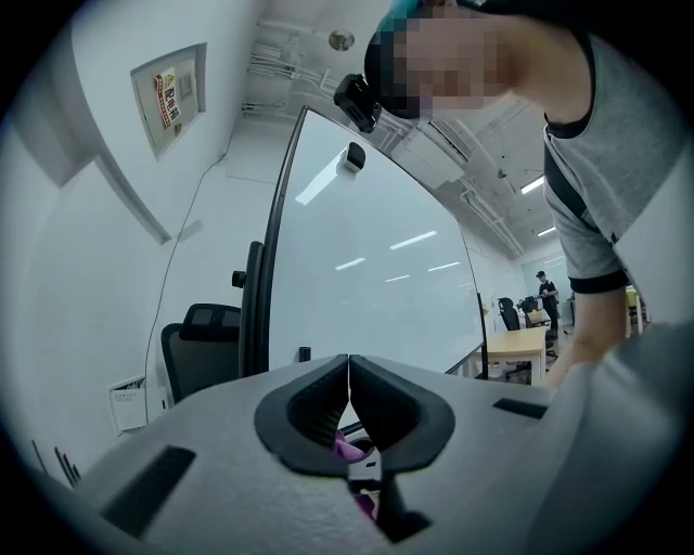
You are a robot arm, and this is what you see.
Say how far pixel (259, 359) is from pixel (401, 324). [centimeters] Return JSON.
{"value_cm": 32.2}

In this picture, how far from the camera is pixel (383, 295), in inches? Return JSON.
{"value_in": 14.8}

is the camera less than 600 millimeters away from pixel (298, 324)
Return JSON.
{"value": true}

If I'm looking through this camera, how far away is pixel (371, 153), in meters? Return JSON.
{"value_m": 0.560}

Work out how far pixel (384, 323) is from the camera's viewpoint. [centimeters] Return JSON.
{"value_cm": 35.3}

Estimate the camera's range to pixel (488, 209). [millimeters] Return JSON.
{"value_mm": 2395}

